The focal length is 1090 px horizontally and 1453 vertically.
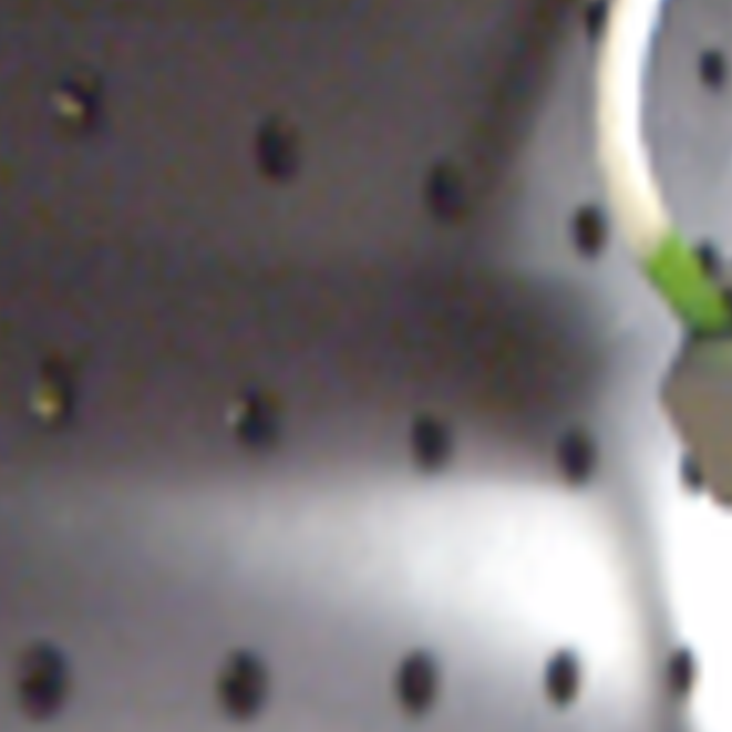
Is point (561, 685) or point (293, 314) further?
point (561, 685)

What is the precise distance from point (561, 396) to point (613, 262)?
0.017 metres

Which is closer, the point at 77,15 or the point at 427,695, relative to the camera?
the point at 77,15

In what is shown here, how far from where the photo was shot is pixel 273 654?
0.425 feet

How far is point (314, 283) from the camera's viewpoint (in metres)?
0.133

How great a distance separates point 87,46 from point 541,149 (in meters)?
0.064

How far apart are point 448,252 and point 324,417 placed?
0.024 metres

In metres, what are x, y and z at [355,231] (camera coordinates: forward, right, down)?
(0.135, -0.001, -0.013)

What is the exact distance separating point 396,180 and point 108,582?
0.171 ft

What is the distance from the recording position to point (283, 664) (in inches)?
5.13

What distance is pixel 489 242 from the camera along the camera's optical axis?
0.145m

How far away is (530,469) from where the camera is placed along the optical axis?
148 millimetres

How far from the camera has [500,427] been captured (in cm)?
14.5

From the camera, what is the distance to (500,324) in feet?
0.477

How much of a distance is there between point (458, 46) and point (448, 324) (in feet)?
0.092

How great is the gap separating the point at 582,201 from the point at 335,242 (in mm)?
41

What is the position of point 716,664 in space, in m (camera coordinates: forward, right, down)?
(0.165, 0.056, 0.036)

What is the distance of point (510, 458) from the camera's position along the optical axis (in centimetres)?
14.6

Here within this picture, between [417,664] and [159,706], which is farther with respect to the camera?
[417,664]

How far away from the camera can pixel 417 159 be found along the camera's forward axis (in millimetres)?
140

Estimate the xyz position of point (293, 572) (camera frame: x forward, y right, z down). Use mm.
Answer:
(131, -9, 19)
